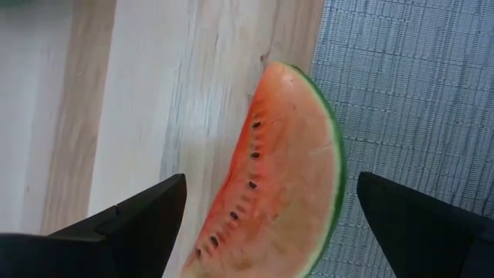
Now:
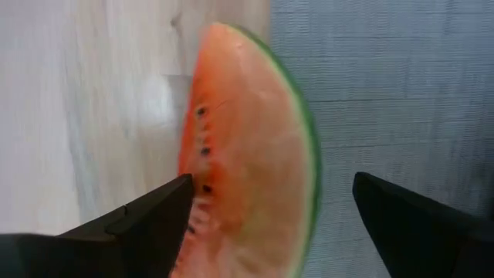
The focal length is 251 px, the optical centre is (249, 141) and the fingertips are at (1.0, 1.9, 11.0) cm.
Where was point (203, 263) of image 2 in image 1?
[241, 245]
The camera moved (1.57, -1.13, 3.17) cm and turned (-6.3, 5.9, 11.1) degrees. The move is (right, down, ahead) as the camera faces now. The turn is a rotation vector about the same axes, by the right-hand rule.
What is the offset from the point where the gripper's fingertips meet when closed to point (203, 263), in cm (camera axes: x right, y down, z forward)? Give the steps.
Same point in image 1: (241, 245)
Lens distortion: small
Corrected for the turn = (241, 245) rotated by (6.3, -5.9, -11.1) degrees = (233, 217)
Parallax in y = 217 - 263 = -46 px
Pixels from centre = 217 - 141 = 76 px
Depth = (focal length * move down - pixels from centre * move ahead) / parallax = (251 * (-1.13) - 76 * 3.17) / (-46) = (-283.63 - 240.92) / (-46) = -524.55 / (-46) = 11.4 cm
Right of the camera = (x - centre x) * depth / focal length = (203 - 249) * 11.4 / 251 = -2.1 cm
Down from the camera = (y - centre y) * depth / focal length = (263 - 141) * 11.4 / 251 = 5.5 cm
Offset = (right, down, depth) - fingertips = (-2.1, 5.5, 11.4) - (1.0, 1.9, 11.0) = (-3.1, 3.6, 0.4) cm
Would the fingertips close on that exact spot? no
